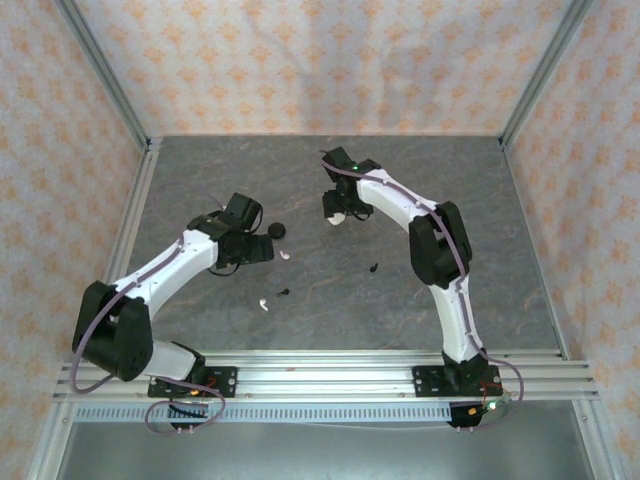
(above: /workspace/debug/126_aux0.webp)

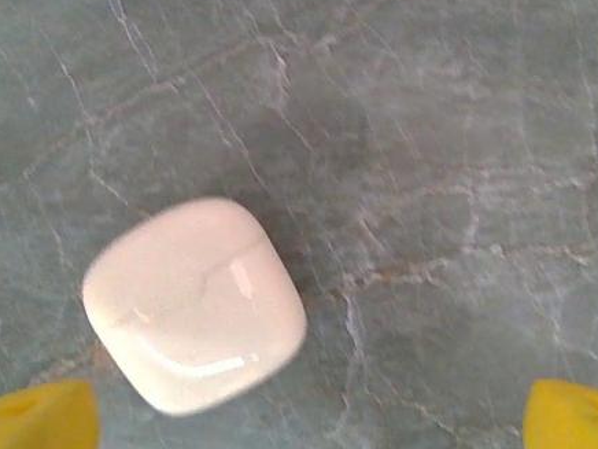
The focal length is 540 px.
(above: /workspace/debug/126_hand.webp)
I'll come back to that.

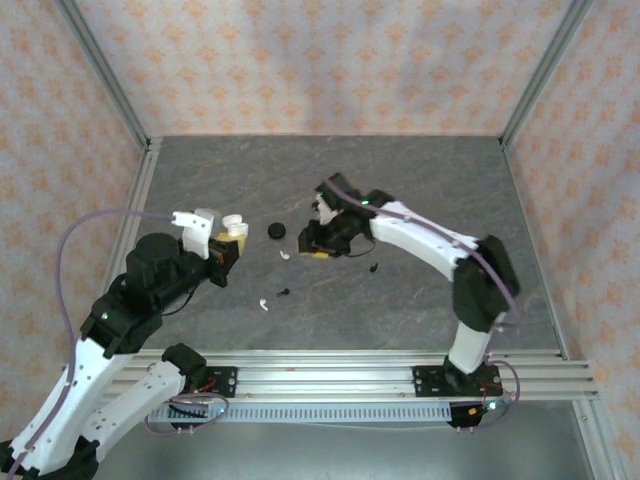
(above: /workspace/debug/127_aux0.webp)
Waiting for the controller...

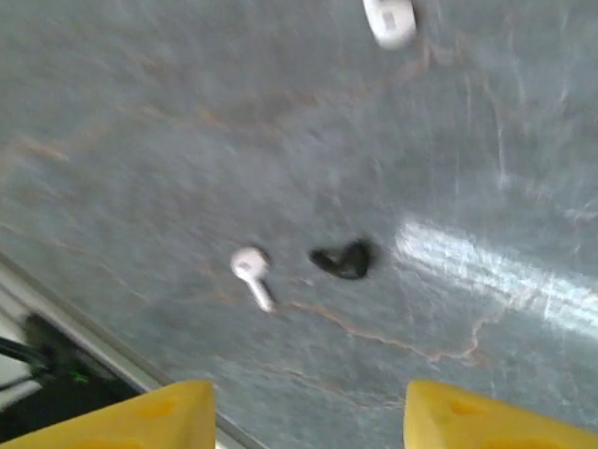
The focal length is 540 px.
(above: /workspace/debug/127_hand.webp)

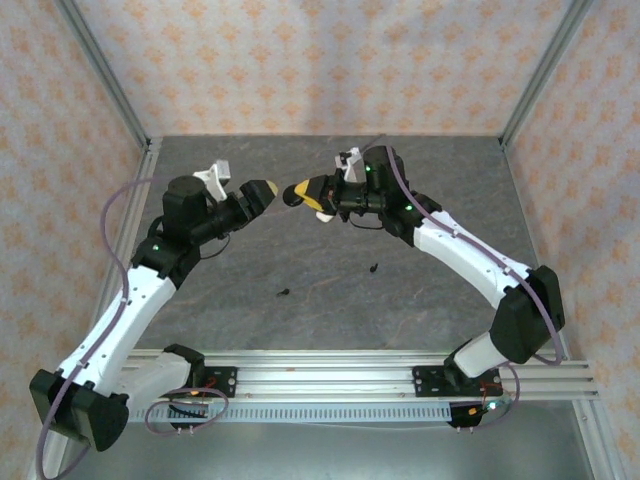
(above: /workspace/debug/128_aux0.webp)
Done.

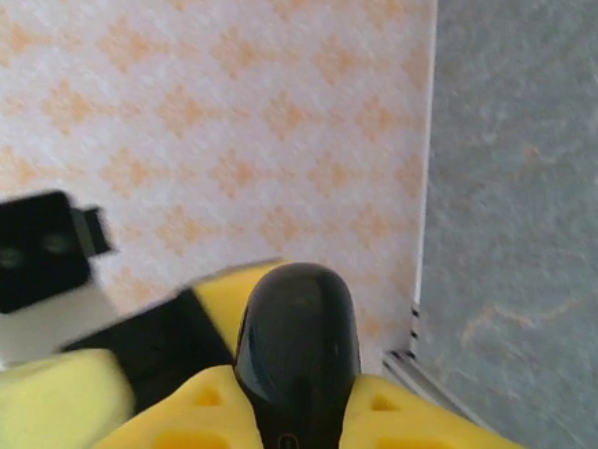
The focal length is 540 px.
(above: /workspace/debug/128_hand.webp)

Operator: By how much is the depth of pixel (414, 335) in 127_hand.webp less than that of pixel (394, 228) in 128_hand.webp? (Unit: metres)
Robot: 0.496
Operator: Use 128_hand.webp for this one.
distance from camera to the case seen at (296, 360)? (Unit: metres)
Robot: 0.085
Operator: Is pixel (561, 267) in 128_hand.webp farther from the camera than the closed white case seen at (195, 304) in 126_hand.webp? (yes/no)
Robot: Yes
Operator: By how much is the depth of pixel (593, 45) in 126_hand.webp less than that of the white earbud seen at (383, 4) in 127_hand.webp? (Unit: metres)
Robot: 0.065
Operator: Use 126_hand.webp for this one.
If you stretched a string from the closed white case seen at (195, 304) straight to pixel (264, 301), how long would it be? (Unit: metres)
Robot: 0.015
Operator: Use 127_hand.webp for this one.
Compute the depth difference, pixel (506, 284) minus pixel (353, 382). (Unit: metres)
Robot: -0.064
